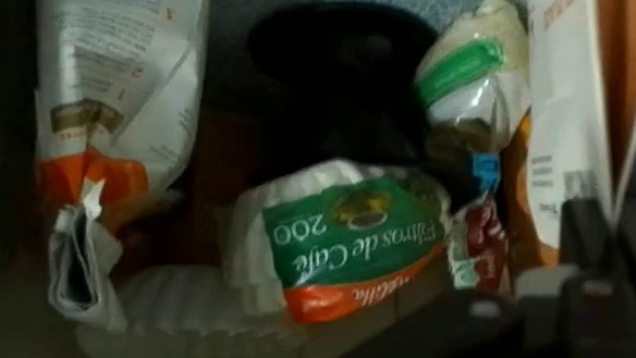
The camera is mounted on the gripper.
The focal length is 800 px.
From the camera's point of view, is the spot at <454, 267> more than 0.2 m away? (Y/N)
Y
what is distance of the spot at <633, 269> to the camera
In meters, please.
Somewhere near 0.139 m.
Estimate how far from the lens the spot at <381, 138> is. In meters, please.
Close to 0.426 m.
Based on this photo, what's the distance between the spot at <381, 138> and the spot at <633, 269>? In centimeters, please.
roughly 29.0 cm
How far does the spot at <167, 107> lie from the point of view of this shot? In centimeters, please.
I'd estimate 36.3 cm.
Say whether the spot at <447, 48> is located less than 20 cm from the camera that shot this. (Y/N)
N
